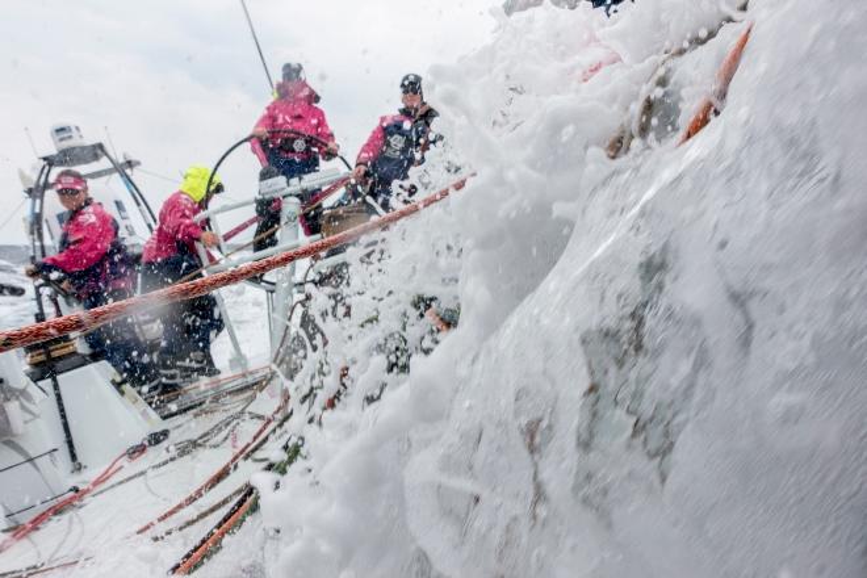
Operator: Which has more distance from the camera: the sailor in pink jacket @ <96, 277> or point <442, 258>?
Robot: The sailor in pink jacket @ <96, 277> is the farther one.
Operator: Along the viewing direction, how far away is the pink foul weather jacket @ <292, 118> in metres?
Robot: Roughly 4.71m.
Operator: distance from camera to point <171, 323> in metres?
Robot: It's roughly 4.80m from the lens.
